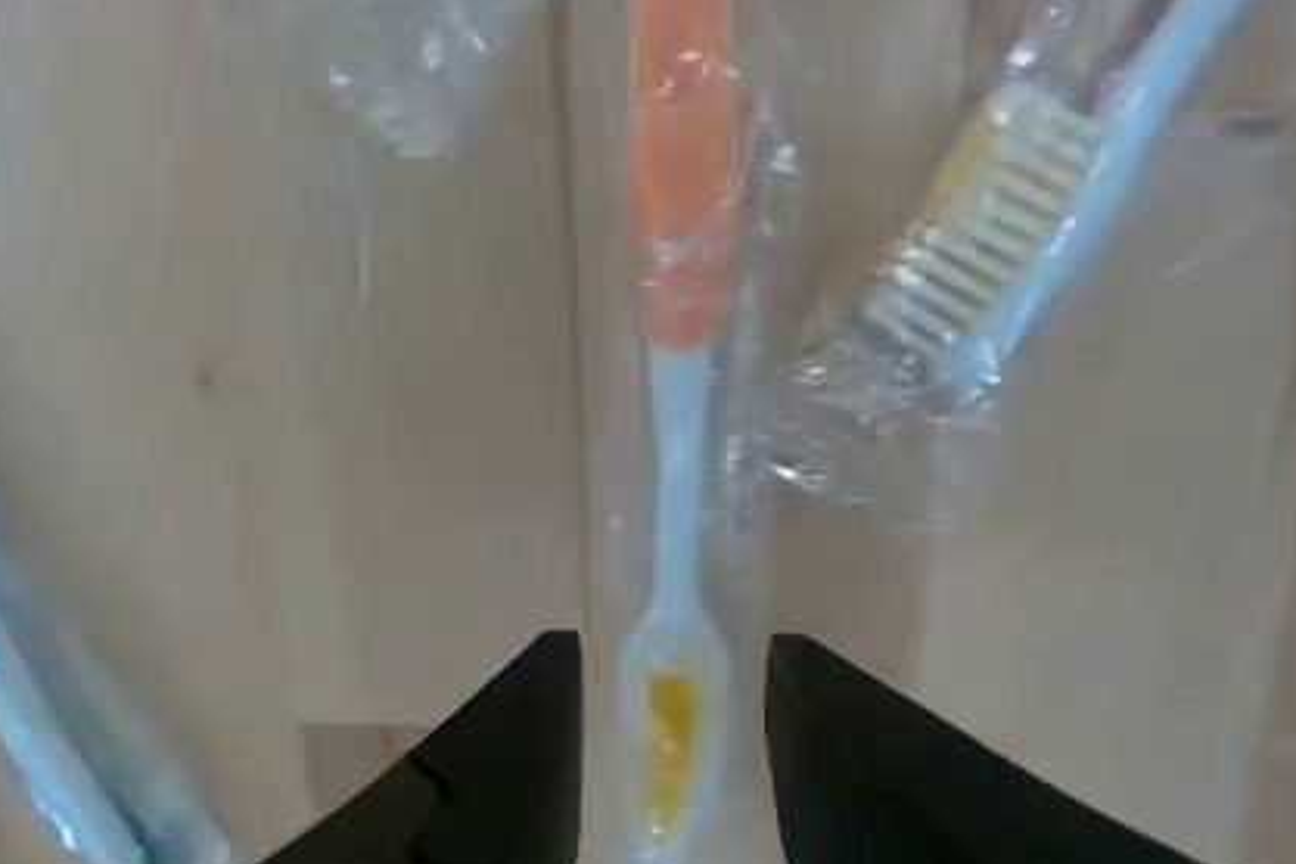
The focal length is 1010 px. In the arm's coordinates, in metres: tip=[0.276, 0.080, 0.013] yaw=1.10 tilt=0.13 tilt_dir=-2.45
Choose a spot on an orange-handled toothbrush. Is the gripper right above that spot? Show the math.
Orange-handled toothbrush: at (663, 405)
Where the gripper would land: (681, 583)
Offset right in the picture ~ -0.003 m
Offset up in the picture ~ 0.023 m
Picture right, in the arm's axes = (cos(yaw), sin(yaw)) = (cos(1.10), sin(1.10)) = (0.454, 0.891)
Picture up, in the arm's axes = (-sin(yaw), cos(yaw)) = (-0.891, 0.454)
Move = offset right * picture right + offset up * picture up = -0.003 * (0.454, 0.891) + 0.023 * (-0.891, 0.454) = (-0.022, 0.008) m
New position = tip + move = (0.276, 0.080) + (-0.022, 0.008) = (0.254, 0.088) m
Distance to move = sqrt((-0.022)**2 + 0.008**2) = 0.023 m
Lined up (within 0.02 m)? 0.023 >= 0.02, so no
